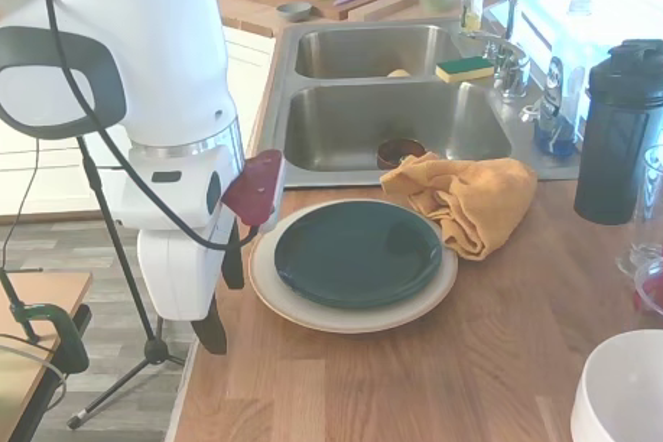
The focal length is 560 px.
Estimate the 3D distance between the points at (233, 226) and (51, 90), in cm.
23.2
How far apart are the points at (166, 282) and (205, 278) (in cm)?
3.6
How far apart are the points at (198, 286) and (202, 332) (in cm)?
10.9
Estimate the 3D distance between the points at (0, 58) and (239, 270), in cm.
30.7
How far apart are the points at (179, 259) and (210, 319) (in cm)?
10.7
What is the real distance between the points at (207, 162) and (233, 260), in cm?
18.7
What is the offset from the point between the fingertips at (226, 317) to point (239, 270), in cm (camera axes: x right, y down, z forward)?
1.2, -4.3, 1.9
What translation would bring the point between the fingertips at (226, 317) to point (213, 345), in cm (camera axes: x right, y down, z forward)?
-0.8, 1.5, -4.8
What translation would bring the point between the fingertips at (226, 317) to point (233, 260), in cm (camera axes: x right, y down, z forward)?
0.6, -5.5, 1.2
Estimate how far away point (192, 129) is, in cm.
40.2
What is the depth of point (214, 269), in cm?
45.3
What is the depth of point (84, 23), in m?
0.366
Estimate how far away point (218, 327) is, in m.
0.489
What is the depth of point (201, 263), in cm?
40.2
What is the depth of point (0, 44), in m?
0.366
